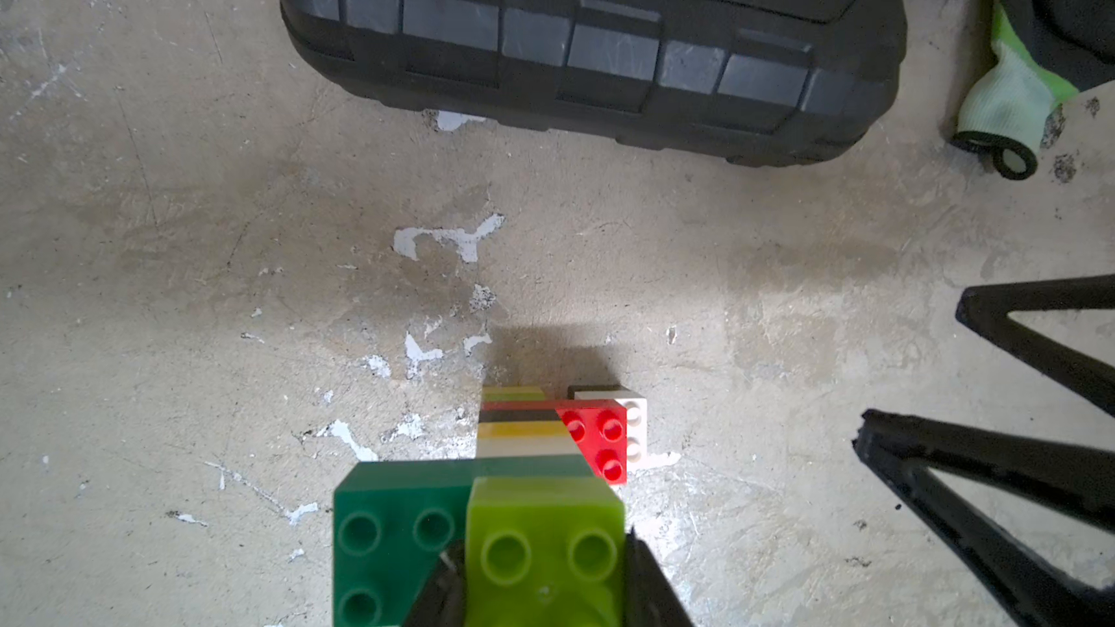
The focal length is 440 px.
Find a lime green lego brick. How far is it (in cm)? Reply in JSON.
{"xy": [543, 619], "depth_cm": 8.1}
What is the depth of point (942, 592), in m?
0.28
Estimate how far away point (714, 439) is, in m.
0.26
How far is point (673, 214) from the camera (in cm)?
25.7
